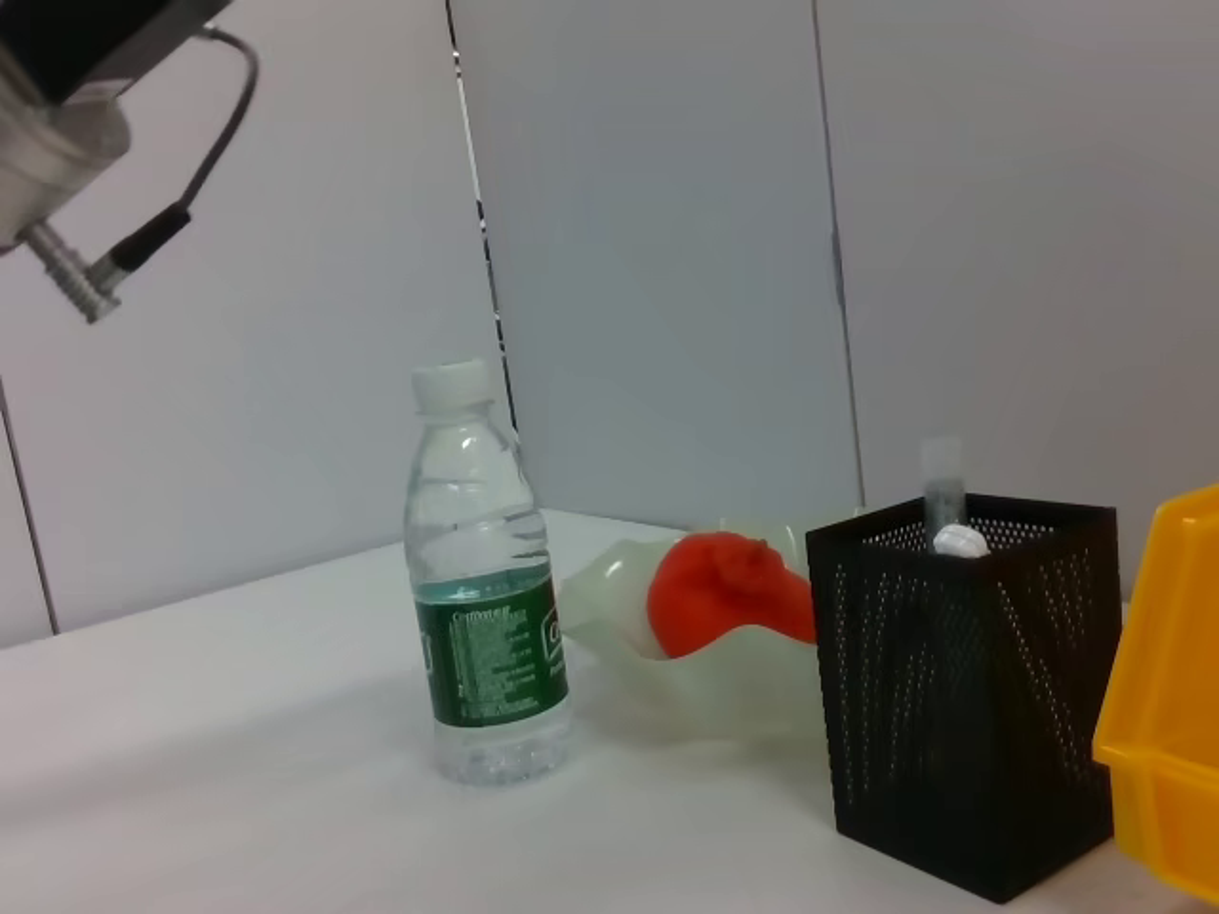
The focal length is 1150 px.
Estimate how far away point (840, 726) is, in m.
0.397
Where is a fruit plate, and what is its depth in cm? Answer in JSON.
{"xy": [751, 686], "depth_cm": 47.3}
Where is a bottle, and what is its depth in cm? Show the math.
Position in the image: (477, 528)
Opposite edges: (449, 364), (511, 780)
Size in pixels = sqrt((511 - 449)^2 + (780 - 364)^2) = 421 px
Real size: about 17.5 cm
Distance = focal length * real size / size in pixels = 1150 * 17.5 / 421 = 47.8 cm
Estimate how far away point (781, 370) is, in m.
0.787
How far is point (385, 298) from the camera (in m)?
0.981
